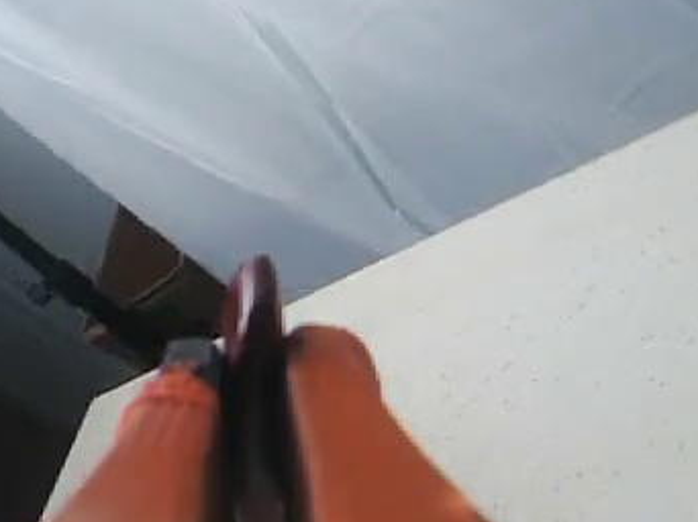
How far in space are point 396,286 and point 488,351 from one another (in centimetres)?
10.2

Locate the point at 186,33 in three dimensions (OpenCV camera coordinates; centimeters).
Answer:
(-10.9, -15.4, 66.3)

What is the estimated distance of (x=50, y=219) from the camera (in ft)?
3.89

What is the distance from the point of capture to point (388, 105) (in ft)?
2.21

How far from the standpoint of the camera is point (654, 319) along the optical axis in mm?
420

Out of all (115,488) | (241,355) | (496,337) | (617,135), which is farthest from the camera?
(617,135)

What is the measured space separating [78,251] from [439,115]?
1.932 ft

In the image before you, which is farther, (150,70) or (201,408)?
(150,70)

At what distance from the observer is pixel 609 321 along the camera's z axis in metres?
0.44

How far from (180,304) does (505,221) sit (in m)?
0.41

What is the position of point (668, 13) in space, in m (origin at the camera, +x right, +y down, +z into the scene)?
(0.180, -0.141, 0.582)

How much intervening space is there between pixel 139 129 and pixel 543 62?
11.61 inches

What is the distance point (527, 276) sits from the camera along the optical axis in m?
0.49

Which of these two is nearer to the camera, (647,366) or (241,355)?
(241,355)

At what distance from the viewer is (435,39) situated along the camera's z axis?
629 millimetres

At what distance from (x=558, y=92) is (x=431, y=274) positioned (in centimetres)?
16.4

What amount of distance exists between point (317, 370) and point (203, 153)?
2.105 feet

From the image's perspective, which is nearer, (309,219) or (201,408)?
(201,408)

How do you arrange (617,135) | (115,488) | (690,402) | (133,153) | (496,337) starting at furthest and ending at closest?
(133,153) → (617,135) → (496,337) → (690,402) → (115,488)

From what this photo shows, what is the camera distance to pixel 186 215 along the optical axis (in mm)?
779

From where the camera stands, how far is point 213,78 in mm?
687

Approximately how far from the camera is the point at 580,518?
0.39 meters

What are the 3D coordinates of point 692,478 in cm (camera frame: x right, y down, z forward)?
(11.4, 7.1, 36.5)
